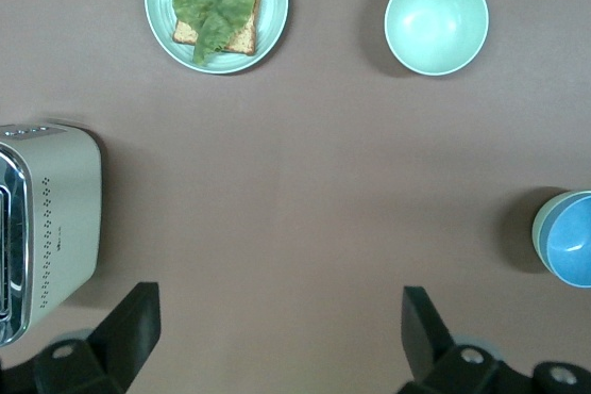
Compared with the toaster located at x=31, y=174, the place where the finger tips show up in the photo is lower.
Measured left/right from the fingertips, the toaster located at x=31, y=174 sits 300 millimetres left.
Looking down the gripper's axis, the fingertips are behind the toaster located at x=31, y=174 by 296 millimetres.
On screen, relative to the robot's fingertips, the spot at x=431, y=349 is lower.
